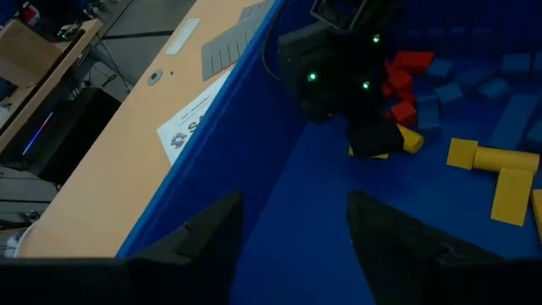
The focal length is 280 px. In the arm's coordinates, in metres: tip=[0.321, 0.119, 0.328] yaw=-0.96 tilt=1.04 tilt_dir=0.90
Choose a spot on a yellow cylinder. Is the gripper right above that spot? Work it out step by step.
Yellow cylinder: pixel (494, 159)
Going straight down, the gripper lands at: (393, 301)
Offset right in the image ≈ 0.161 m
Offset up in the image ≈ 0.145 m
Image right, in the arm's axes = (cos(yaw), sin(yaw)) = (cos(-0.96), sin(-0.96)) = (0.574, -0.819)
Image up, in the arm's axes = (-sin(yaw), cos(yaw)) = (0.819, 0.574)
Move = offset right * image right + offset up * image up = 0.161 * (0.574, -0.819) + 0.145 * (0.819, 0.574) = (0.211, -0.049) m
Target = tip + move = (0.321, 0.119) + (0.211, -0.049) = (0.532, 0.070) m
Distance to move = sqrt(0.211^2 + (-0.049)^2) = 0.217 m
Lined up (within 0.02 m)? 0.217 >= 0.02, so no
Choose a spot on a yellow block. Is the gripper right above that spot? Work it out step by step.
Yellow block: pixel (511, 200)
Going straight down, the gripper lands at: (393, 301)
Offset right in the image ≈ 0.161 m
Offset up in the image ≈ 0.095 m
Image right, in the arm's axes = (cos(yaw), sin(yaw)) = (cos(-0.96), sin(-0.96)) = (0.574, -0.819)
Image up, in the arm's axes = (-sin(yaw), cos(yaw)) = (0.819, 0.574)
Move = offset right * image right + offset up * image up = 0.161 * (0.574, -0.819) + 0.095 * (0.819, 0.574) = (0.170, -0.077) m
Target = tip + move = (0.321, 0.119) + (0.170, -0.077) = (0.491, 0.042) m
Distance to move = sqrt(0.170^2 + (-0.077)^2) = 0.187 m
Lined up (within 0.02 m)? 0.187 >= 0.02, so no
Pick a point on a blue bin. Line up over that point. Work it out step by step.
Blue bin: pixel (268, 155)
Going straight down, the gripper lands at: (393, 301)
Offset right in the image ≈ -0.142 m
Offset up in the image ≈ 0.225 m
Image right, in the arm's axes = (cos(yaw), sin(yaw)) = (cos(-0.96), sin(-0.96)) = (0.574, -0.819)
Image up, in the arm's axes = (-sin(yaw), cos(yaw)) = (0.819, 0.574)
Move = offset right * image right + offset up * image up = -0.142 * (0.574, -0.819) + 0.225 * (0.819, 0.574) = (0.103, 0.245) m
Target = tip + move = (0.321, 0.119) + (0.103, 0.245) = (0.424, 0.364) m
Distance to move = sqrt(0.103^2 + 0.245^2) = 0.266 m
Already lined up (within 0.02 m)? 0.266 >= 0.02, so no
